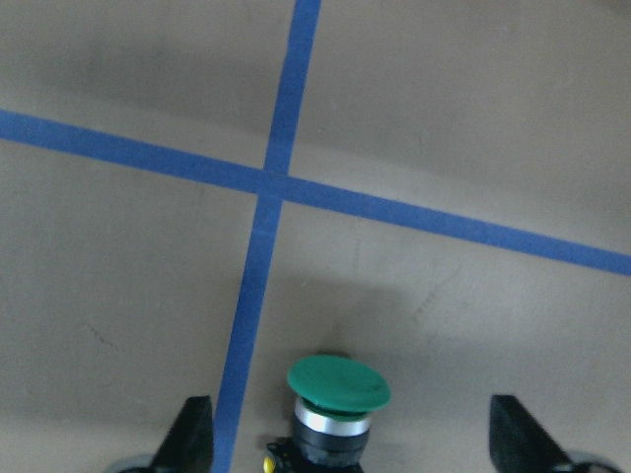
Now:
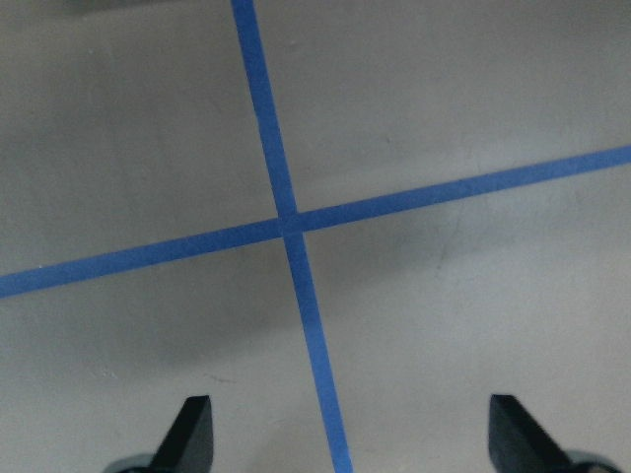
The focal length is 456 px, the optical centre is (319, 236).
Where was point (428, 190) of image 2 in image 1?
[441, 216]
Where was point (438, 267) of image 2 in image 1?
[418, 309]
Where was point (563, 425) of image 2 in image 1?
out of view
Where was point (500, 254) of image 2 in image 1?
[490, 323]
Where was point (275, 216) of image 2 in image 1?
[259, 166]
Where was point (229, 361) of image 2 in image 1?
[124, 319]
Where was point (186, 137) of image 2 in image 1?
[196, 27]
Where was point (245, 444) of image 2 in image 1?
[96, 439]
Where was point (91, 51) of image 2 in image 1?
out of view
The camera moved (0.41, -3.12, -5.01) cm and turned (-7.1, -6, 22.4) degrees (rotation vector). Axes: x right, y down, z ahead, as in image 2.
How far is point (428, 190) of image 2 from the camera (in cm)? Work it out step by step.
Same point in image 1: (441, 216)
Lens distortion: small
With the camera's turn undone = (441, 216) rotated by (7.1, 6, -22.4) degrees = (466, 101)
Disparity in y = 101 - 190 = -89 px
Pixels from centre = 101 - 236 = -135 px
Depth = (focal length * move down - pixels from centre * move ahead) / disparity = (456 * (-3.12) - (-135) * (-5.01)) / (-89) = (-1422.72 - 676.35) / (-89) = -2099.07 / (-89) = 23.6 cm
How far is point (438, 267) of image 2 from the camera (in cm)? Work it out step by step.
Same point in image 1: (418, 309)
Lens distortion: small
With the camera's turn undone = (418, 309) rotated by (7.1, 6, -22.4) degrees = (477, 201)
Disparity in y = 201 - 267 = -66 px
Pixels from centre = 201 - 236 = -35 px
Depth = (focal length * move down - pixels from centre * move ahead) / disparity = (456 * (-3.12) - (-35) * (-5.01)) / (-66) = (-1422.72 - 175.35) / (-66) = -1598.07 / (-66) = 24.2 cm
